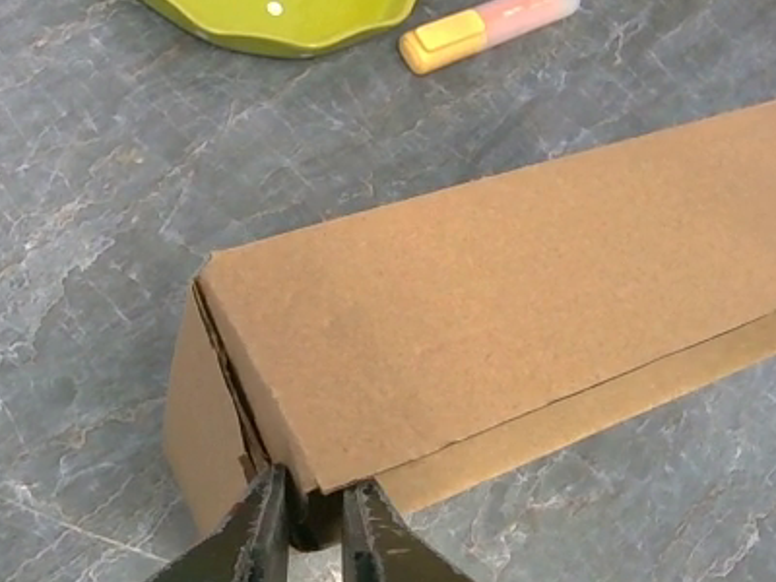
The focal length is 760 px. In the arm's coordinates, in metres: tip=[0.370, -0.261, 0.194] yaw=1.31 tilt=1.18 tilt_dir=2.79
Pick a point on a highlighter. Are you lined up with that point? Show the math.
Highlighter: at (515, 14)
Spot straight below the gripper: (312, 485)
Gap right in the image ≈ 0.147 m
Gap up in the image ≈ 0.291 m
Image right, in the arm's axes = (cos(yaw), sin(yaw)) = (cos(1.31), sin(1.31)) = (0.258, 0.966)
Image up, in the arm's axes = (-sin(yaw), cos(yaw)) = (-0.966, 0.258)
Move = gap right · image right + gap up · image up = 0.147 · (0.258, 0.966) + 0.291 · (-0.966, 0.258) = (-0.243, 0.217) m
New position = tip + move = (0.370, -0.261) + (-0.243, 0.217) = (0.127, -0.044) m
Length of the move = √((-0.243)² + 0.217²) = 0.326 m
Lined up (within 0.02 m)? 0.326 ≥ 0.02, so no
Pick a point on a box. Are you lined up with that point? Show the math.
Box: at (423, 344)
Spot straight below the gripper: (312, 485)
Gap right in the image ≈ 0.022 m
Gap up in the image ≈ 0.030 m
Image right, in the arm's axes = (cos(yaw), sin(yaw)) = (cos(1.31), sin(1.31)) = (0.258, 0.966)
Image up, in the arm's axes = (-sin(yaw), cos(yaw)) = (-0.966, 0.258)
Move = gap right · image right + gap up · image up = 0.022 · (0.258, 0.966) + 0.030 · (-0.966, 0.258) = (-0.023, 0.029) m
New position = tip + move = (0.370, -0.261) + (-0.023, 0.029) = (0.347, -0.232) m
Length of the move = √((-0.023)² + 0.029²) = 0.037 m
Lined up (within 0.02 m)? 0.037 ≥ 0.02, so no
